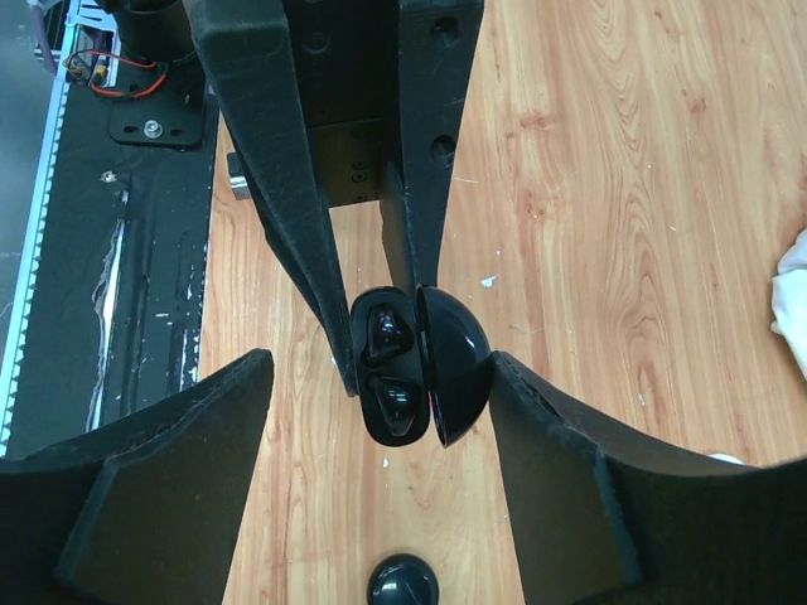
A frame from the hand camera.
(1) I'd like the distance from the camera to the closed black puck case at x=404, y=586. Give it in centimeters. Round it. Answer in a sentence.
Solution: Relative to the camera, the closed black puck case at x=404, y=586 sits at a depth of 32 centimeters.
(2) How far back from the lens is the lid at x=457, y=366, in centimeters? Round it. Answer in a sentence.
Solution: From the lens, the lid at x=457, y=366 is about 13 centimeters away.
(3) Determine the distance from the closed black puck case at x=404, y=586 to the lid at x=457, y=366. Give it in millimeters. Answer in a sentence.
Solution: The distance from the closed black puck case at x=404, y=586 to the lid at x=457, y=366 is 257 millimeters.
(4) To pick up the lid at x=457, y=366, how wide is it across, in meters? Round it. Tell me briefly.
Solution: In reality, the lid at x=457, y=366 is 0.02 meters wide.
